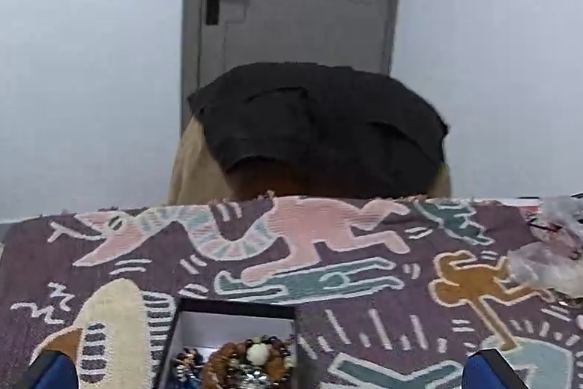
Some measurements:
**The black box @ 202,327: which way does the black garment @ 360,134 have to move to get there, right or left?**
left

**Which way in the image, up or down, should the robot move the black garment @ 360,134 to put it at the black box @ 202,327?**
down

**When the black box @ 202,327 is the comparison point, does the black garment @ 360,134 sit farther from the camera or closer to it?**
farther

